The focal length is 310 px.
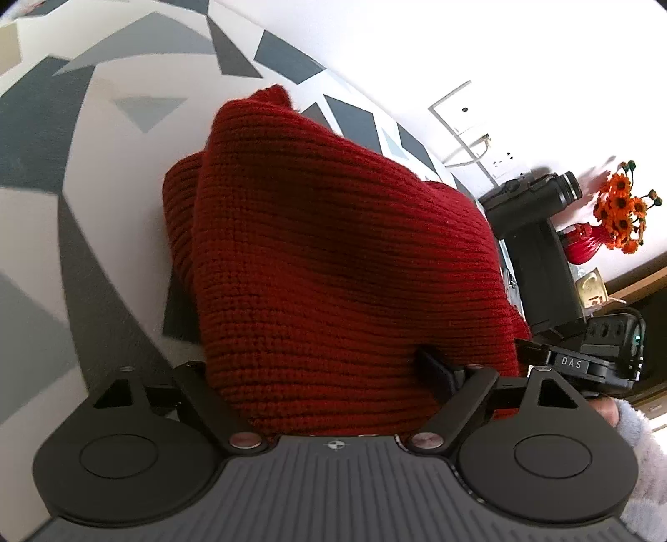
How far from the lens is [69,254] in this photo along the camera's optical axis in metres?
0.115

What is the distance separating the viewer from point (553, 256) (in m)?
0.649

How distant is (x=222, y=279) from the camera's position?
0.336 ft

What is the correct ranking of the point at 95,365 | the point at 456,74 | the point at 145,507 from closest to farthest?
the point at 145,507 → the point at 95,365 → the point at 456,74

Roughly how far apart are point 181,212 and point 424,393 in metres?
0.140

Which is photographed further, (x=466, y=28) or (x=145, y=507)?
(x=466, y=28)

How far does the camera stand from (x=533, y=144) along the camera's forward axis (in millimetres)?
542

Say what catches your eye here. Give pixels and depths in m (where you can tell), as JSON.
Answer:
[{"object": "wall socket", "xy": [471, 125], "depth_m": 0.517}, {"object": "red knitted garment", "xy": [333, 250]}]

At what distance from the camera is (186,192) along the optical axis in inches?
5.17

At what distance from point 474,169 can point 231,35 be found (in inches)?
22.10

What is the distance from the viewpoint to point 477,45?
362 millimetres

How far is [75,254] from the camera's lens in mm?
118

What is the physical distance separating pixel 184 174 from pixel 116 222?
0.170ft

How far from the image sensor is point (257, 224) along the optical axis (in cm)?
11.4

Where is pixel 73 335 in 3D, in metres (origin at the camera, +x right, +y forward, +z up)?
(-0.122, 0.105, -0.028)

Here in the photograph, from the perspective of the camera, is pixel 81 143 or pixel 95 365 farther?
pixel 81 143

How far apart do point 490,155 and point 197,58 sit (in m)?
0.595

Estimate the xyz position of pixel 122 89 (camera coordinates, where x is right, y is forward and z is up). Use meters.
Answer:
(-0.158, 0.160, 0.138)
